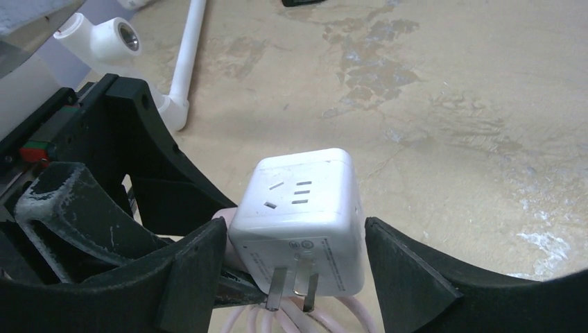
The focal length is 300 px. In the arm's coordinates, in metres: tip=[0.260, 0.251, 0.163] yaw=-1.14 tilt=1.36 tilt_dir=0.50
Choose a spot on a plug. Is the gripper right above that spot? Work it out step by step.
Plug: pixel (295, 229)
Where the gripper would land: (295, 224)
Error right in the picture: about 0.007 m
Error up in the picture: about -0.010 m
Picture right, in the arm's axes = (cos(yaw), sin(yaw)) = (cos(-1.14), sin(-1.14)) = (0.418, -0.909)
Picture up, in the arm's axes = (-sin(yaw), cos(yaw)) = (0.909, 0.418)
Move = error right * picture right + error up * picture up = 0.007 * (0.418, -0.909) + (-0.010) * (0.909, 0.418) = (-0.006, -0.011) m
Target = tip + move = (0.260, 0.251) + (-0.006, -0.011) = (0.254, 0.240) m
Distance to move = sqrt((-0.006)^2 + (-0.011)^2) = 0.013 m
Lined up (within 0.02 m)? 0.013 < 0.02, so yes
